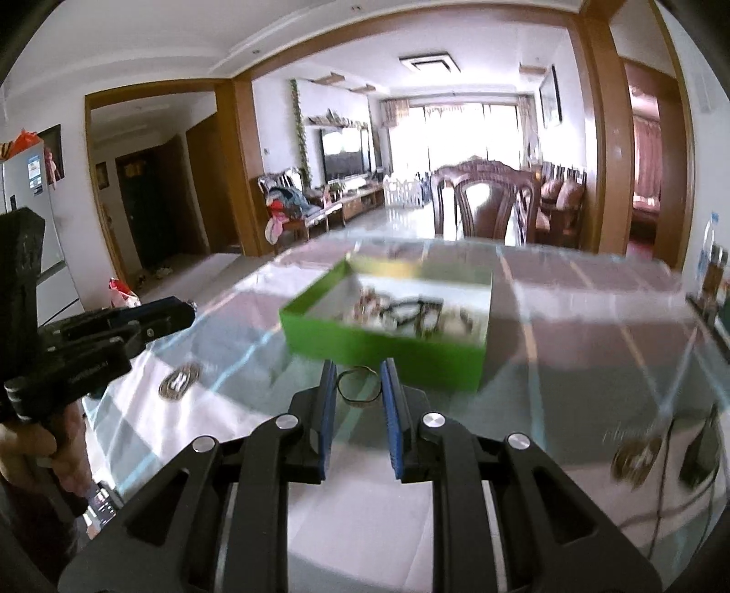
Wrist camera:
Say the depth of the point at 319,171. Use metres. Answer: 4.11
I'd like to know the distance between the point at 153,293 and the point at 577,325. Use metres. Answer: 3.87
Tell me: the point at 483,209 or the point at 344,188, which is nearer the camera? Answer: point at 483,209
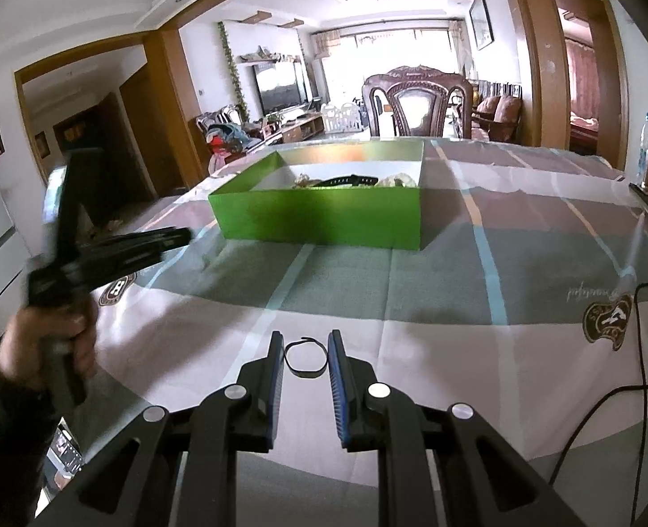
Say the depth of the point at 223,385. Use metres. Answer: 0.19
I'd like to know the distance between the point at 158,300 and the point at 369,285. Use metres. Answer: 0.25
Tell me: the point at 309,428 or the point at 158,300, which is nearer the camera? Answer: point at 309,428
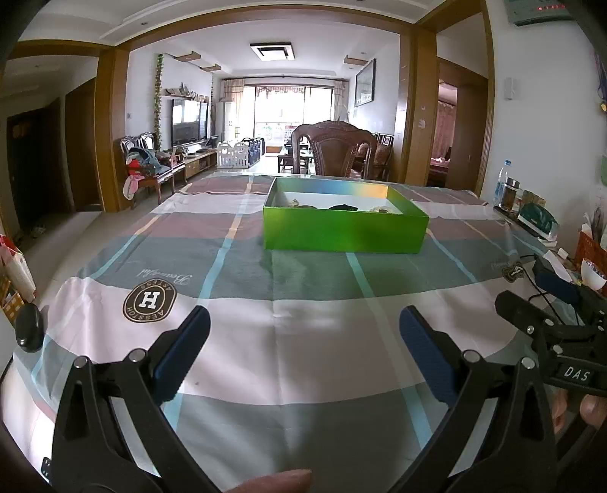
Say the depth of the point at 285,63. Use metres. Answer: 4.16
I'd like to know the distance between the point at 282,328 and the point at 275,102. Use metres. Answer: 6.13
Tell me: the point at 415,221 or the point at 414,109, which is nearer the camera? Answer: point at 415,221
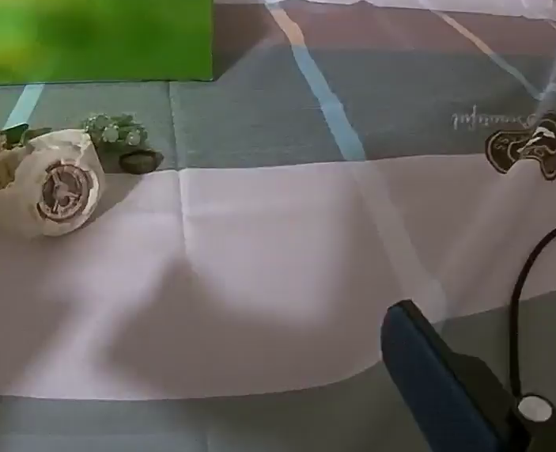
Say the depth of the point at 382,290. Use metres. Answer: 0.21
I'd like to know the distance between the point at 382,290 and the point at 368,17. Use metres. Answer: 0.35
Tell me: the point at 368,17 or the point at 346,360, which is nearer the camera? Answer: point at 346,360
